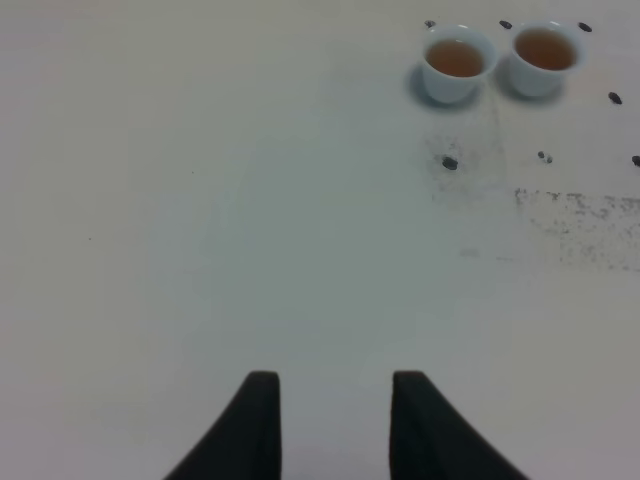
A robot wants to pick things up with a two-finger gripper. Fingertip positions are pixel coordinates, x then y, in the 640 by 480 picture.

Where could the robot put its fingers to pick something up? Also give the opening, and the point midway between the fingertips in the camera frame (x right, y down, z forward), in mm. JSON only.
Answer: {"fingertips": [[487, 52], [584, 92]], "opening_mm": 80, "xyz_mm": [164, -134, 478]}

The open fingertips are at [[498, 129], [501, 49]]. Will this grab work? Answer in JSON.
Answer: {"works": false, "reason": "slips"}

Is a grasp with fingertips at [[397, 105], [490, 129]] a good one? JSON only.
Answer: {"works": false, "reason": "slips"}

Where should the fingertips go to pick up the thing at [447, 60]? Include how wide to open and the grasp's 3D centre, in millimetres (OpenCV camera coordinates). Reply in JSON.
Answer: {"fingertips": [[400, 63], [499, 93]], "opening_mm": 77, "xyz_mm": [94, -125, 462]}

